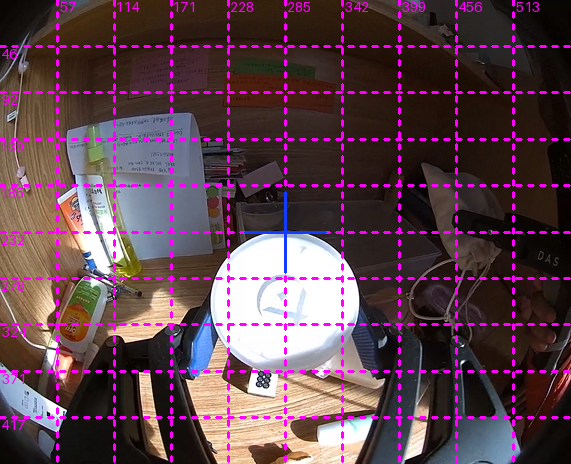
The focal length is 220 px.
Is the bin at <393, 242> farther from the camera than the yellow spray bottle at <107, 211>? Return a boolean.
True
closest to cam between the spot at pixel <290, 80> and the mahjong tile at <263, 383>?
mahjong tile at <263, 383>
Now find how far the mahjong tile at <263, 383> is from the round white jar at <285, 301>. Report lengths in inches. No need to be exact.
5
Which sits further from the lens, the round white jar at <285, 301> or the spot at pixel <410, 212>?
spot at pixel <410, 212>
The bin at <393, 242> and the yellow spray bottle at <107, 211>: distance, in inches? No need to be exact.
17
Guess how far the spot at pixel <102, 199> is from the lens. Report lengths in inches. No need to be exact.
8
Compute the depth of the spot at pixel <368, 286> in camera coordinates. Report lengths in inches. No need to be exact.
9
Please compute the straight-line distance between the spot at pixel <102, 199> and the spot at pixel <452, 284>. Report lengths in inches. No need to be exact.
21
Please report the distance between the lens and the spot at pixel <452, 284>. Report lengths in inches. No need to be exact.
11
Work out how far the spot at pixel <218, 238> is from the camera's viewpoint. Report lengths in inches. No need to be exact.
13
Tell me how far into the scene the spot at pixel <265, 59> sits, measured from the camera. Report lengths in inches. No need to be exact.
12
